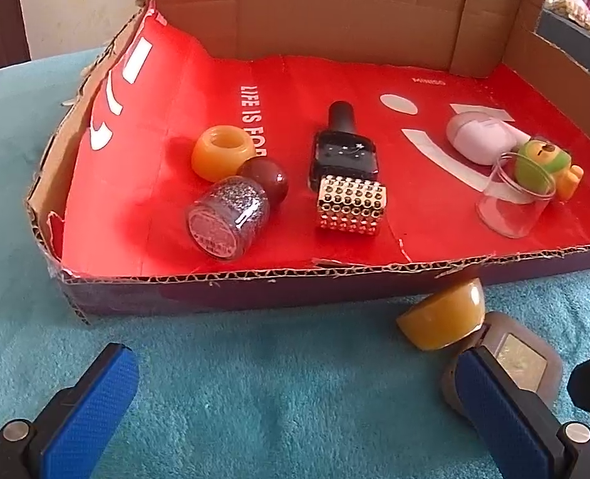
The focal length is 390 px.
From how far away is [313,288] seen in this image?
0.132 meters

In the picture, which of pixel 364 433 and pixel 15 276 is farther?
pixel 15 276

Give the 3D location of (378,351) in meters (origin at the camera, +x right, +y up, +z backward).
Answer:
(0.033, -0.045, -0.148)

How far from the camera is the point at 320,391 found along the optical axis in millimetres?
135

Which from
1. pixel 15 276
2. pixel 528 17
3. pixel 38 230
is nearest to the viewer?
pixel 38 230

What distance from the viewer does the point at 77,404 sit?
2.93 inches

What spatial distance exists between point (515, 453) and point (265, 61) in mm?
329

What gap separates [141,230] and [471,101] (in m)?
0.308

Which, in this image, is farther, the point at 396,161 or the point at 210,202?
the point at 396,161

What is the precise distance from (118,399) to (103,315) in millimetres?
58

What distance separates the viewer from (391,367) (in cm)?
14.4

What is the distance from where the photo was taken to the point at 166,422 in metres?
0.121

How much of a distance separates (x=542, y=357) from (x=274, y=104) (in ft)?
0.755

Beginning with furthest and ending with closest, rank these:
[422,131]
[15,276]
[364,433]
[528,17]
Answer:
[528,17]
[422,131]
[15,276]
[364,433]

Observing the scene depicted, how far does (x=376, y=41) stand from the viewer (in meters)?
0.322

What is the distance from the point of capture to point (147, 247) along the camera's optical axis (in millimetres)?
157

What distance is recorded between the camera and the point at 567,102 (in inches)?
10.47

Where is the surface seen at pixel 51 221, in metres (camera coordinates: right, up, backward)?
(-0.076, 0.006, -0.104)

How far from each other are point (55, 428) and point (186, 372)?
0.235 ft

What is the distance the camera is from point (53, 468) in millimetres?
57

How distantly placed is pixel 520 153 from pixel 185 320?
222 mm

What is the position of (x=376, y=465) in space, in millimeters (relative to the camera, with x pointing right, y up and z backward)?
(29, -79, -116)

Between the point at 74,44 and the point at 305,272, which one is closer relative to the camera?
the point at 305,272
